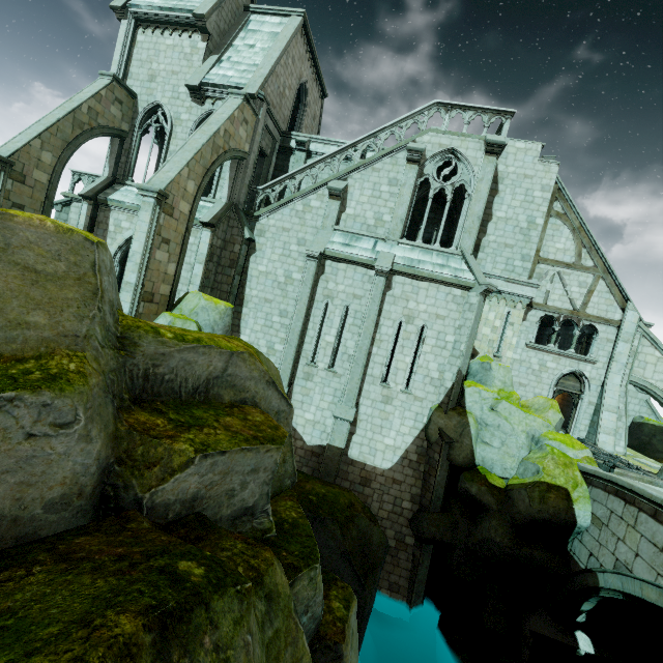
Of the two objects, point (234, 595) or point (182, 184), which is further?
point (182, 184)

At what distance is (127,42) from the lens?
17.2 meters

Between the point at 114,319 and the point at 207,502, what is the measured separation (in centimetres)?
339

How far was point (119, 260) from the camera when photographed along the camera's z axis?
55.2 feet

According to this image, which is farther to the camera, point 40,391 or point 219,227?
point 219,227

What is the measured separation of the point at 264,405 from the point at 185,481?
9.90 feet

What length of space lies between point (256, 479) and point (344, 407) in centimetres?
893

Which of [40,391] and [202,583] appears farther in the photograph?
[40,391]

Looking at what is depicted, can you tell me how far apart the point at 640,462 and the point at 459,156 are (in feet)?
55.3

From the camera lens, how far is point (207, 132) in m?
13.4

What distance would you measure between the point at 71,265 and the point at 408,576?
15.8 meters

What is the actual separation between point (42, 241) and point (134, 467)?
11.2ft

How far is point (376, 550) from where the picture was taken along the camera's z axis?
38.8 ft

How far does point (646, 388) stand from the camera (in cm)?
1645

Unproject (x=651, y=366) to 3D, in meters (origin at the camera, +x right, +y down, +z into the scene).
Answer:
(15.76, 1.71, 16.34)

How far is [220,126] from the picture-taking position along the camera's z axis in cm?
1365

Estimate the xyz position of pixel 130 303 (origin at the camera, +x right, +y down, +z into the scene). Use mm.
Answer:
(-7094, -1003, 11672)

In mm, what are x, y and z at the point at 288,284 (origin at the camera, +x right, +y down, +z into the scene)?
(-2140, -2346, 16500)

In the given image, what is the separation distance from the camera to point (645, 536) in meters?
8.07

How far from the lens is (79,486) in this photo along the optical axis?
12.4 ft

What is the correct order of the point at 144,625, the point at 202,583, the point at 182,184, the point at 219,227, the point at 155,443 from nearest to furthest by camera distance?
the point at 144,625
the point at 202,583
the point at 155,443
the point at 182,184
the point at 219,227

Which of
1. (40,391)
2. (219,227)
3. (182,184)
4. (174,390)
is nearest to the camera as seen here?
(40,391)

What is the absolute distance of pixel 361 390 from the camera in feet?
48.6
